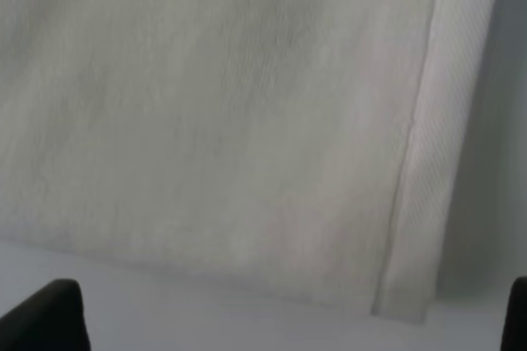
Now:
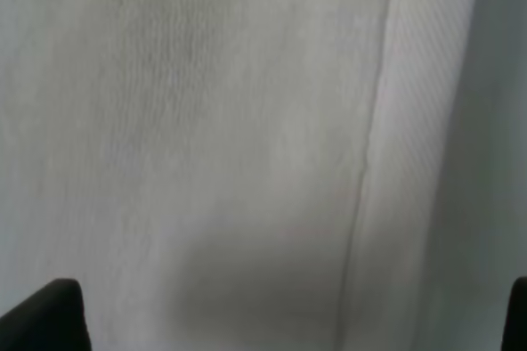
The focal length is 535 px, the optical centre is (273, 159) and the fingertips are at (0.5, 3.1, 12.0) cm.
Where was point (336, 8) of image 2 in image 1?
[396, 12]
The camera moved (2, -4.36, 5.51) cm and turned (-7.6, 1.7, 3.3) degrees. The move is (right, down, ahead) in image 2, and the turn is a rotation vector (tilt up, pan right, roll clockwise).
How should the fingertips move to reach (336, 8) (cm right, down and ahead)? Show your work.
Match in image 1: (396, 12)
Lens distortion: small
With the camera's turn undone = (396, 12) rotated by (7.6, -1.7, -3.3) degrees = (374, -73)
Parallax in y = -73 - 8 = -81 px
Pixels from centre = -73 - 159 = -232 px
Depth = (focal length * move down - pixels from centre * move ahead) / parallax = (535 * (-4.36) - (-232) * 5.51) / (-81) = (-2332.6 - (-1278.32)) / (-81) = -1054.28 / (-81) = 13.0 cm
Right of the camera = (x - centre x) * depth / focal length = (336 - 273) * 13.0 / 535 = 1.5 cm
Down from the camera = (y - centre y) * depth / focal length = (8 - 159) * 13.0 / 535 = -3.7 cm
From the fingertips = (right, down, depth) - fingertips = (1.5, -3.7, 13.0) - (0.5, 3.1, 12.0) = (1.0, -6.8, 1.0) cm
Between the fingers? no
